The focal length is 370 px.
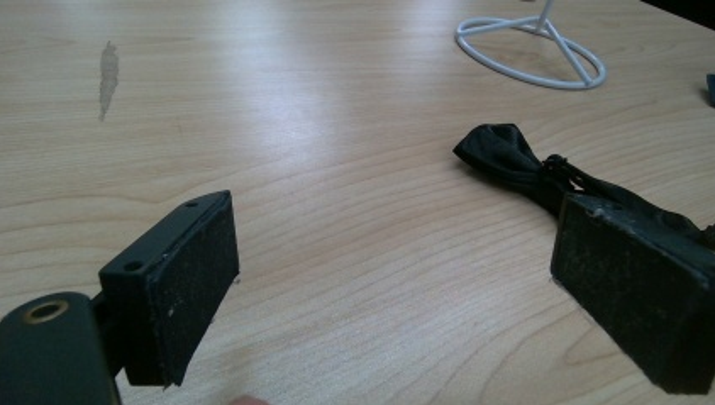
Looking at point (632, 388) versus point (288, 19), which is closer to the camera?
point (632, 388)

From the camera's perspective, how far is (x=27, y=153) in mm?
160

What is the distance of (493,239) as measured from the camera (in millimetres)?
166

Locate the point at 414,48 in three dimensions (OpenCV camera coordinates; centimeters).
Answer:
(4.7, -12.8, 30.4)

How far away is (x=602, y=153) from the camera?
0.767ft

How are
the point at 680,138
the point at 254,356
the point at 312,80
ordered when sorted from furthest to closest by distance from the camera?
the point at 680,138 > the point at 312,80 > the point at 254,356

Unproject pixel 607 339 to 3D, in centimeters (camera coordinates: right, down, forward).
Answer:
(9.5, 5.2, 13.8)

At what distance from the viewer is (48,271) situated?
12.4cm

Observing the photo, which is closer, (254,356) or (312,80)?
(254,356)

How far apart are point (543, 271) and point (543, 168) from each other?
0.181 feet

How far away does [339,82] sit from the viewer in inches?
9.68

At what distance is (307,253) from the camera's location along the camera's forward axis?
14.6 centimetres

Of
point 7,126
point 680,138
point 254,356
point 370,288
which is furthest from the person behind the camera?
point 680,138

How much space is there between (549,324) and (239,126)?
6.76 inches

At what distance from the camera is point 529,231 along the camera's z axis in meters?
0.174

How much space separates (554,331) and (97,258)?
0.170m

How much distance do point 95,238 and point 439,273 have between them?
0.434ft

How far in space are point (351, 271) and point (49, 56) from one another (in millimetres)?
222

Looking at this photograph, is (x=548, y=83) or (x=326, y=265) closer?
(x=326, y=265)

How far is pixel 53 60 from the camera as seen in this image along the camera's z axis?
0.699 ft

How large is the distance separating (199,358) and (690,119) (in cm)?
37.6

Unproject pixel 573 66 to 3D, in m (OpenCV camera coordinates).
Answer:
(0.195, -0.122, 0.329)

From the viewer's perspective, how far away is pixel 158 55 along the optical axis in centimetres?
23.6
